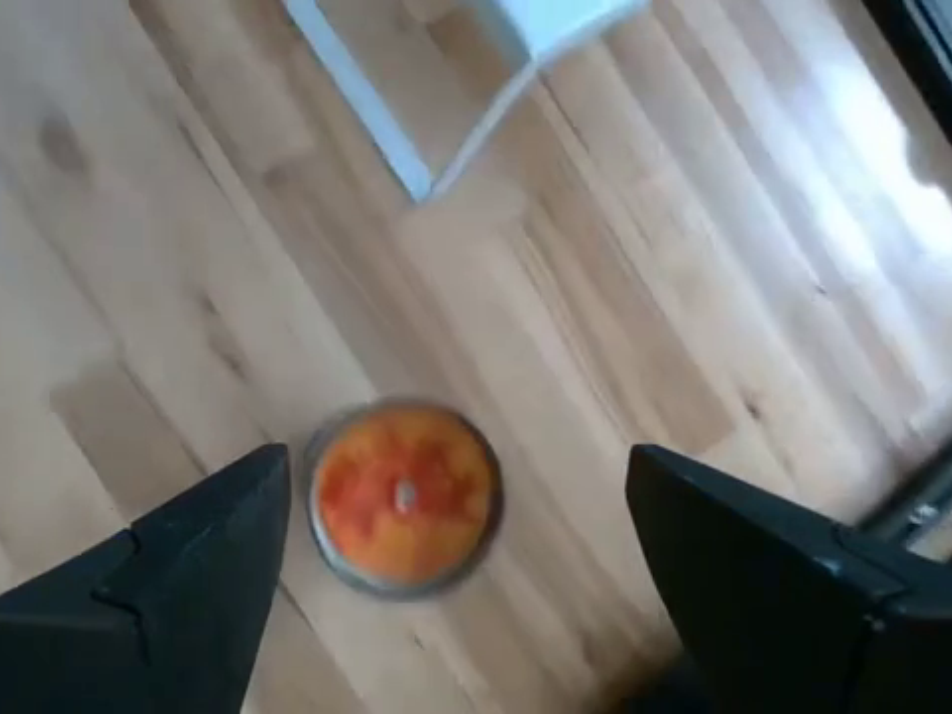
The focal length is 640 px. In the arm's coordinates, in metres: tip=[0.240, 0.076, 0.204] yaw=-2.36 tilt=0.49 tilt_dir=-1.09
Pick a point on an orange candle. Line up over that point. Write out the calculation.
Orange candle: pixel (407, 494)
Spot straight below the gripper: (382, 441)
Gap right in the image ~ 0.011 m
Gap up in the image ~ -0.020 m
Image right, in the arm's axes = (cos(yaw), sin(yaw)) = (cos(-2.36), sin(-2.36)) = (-0.710, -0.704)
Image up, in the arm's axes = (-sin(yaw), cos(yaw)) = (0.704, -0.710)
Move = gap right * image right + gap up * image up = 0.011 * (-0.710, -0.704) + (-0.020) * (0.704, -0.710) = (-0.022, 0.006) m
Goal = tip + move = (0.240, 0.076) + (-0.022, 0.006) = (0.218, 0.082) m
Distance to move = sqrt((-0.022)**2 + 0.006**2) = 0.023 m
Lined up before the move (within 0.02 m)? 0.023 >= 0.02, so no
